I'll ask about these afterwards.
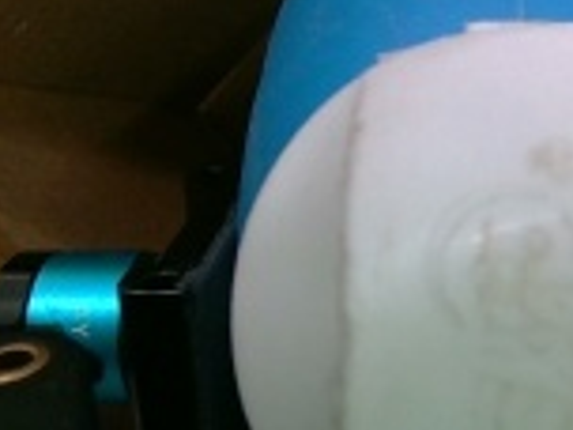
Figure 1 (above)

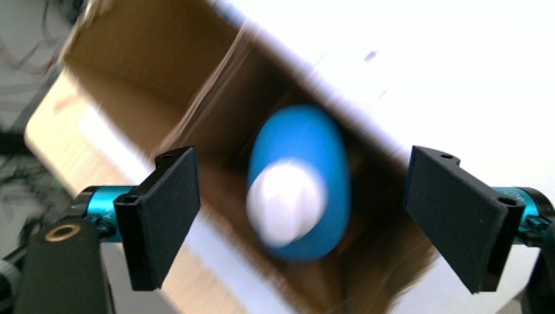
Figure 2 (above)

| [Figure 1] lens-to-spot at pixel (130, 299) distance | 8 centimetres. |
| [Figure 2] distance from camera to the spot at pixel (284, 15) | 32 centimetres. |
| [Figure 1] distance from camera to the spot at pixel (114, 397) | 9 centimetres. |
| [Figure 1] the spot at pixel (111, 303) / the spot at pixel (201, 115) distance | 17 centimetres. |
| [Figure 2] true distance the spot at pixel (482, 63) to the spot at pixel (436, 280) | 22 centimetres. |
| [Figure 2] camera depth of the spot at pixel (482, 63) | 28 centimetres. |
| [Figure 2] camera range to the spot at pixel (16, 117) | 124 centimetres. |
